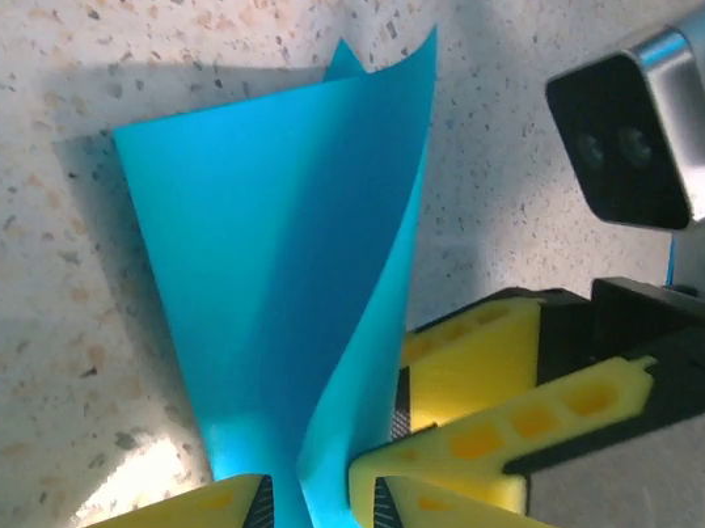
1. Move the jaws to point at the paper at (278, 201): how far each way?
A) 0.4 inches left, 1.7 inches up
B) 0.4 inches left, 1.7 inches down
A
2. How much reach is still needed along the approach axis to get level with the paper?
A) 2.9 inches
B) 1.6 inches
B
